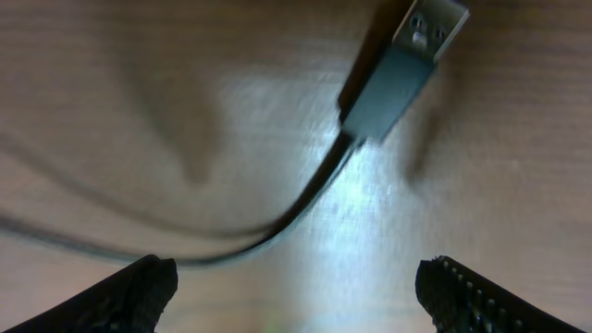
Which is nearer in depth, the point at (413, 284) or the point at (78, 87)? the point at (78, 87)
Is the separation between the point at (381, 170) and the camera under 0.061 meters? no
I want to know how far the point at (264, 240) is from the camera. 0.128 meters
